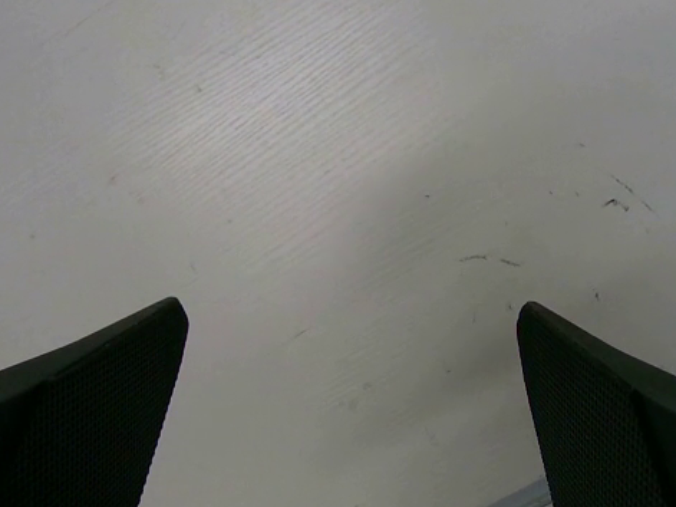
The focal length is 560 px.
Prompt: Is the camera more than 600 millimeters away from the point at <612, 185>? (yes/no)
Response: no

Prompt: how far apart the point at <379, 473> and the point at <335, 198>
Response: 171 millimeters

Prompt: What's the depth of the point at <309, 85> in this frame?
Response: 322 millimeters

Prompt: The point at <289, 79> is how far from the point at <544, 73>?
Response: 144 millimeters

Prompt: For this image, determine the depth of the point at <335, 198>.
Response: 328 millimeters

Prompt: Does the point at <284, 457> lie beyond 500 millimeters of the camera? (yes/no)
Response: no

